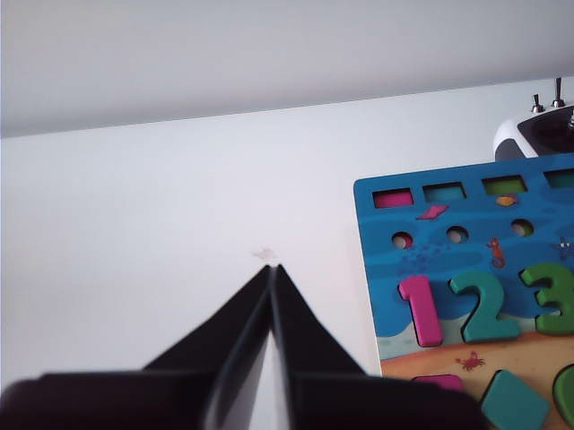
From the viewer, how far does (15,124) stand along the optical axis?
2.004 ft

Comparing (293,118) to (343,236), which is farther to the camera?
(293,118)

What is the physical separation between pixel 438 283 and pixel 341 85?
390 millimetres

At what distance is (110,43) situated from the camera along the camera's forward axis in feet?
1.748

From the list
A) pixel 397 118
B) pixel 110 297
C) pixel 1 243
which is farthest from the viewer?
pixel 397 118

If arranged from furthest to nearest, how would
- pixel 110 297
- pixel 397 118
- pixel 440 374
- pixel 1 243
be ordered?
1. pixel 397 118
2. pixel 1 243
3. pixel 110 297
4. pixel 440 374

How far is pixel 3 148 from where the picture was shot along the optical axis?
582 millimetres

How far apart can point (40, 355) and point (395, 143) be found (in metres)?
0.378

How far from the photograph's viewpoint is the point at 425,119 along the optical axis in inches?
19.08

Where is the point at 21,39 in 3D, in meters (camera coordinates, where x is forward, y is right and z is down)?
(0.531, -0.358, -0.231)

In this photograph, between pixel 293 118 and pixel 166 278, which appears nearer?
pixel 166 278

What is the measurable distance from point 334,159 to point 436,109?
0.160 meters

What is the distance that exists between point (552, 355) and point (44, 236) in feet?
1.384

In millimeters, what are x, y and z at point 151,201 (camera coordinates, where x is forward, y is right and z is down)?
(419, -147, -15)

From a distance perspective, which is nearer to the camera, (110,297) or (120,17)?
(110,297)

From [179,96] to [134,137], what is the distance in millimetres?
87

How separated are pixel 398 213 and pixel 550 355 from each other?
0.113m

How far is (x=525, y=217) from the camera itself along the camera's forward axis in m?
0.255

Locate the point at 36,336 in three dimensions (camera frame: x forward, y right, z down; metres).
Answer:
(0.306, -0.193, 0.090)

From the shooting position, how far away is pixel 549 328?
0.214m

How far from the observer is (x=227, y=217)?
380mm

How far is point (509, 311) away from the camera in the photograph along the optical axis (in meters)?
0.224

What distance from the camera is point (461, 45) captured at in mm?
524
